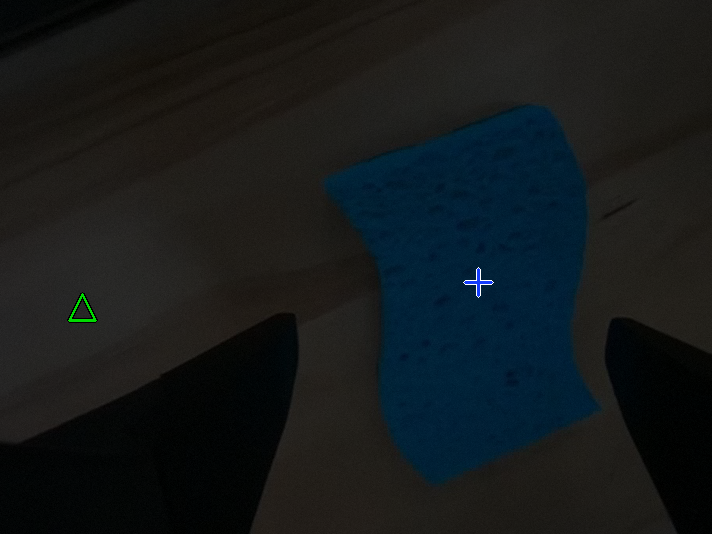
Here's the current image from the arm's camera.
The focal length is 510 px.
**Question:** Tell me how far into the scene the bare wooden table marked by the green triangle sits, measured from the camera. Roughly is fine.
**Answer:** 5 inches

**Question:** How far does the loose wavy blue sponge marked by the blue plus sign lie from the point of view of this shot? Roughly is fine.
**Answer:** 6 inches

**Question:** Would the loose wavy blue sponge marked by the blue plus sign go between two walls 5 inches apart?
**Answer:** yes

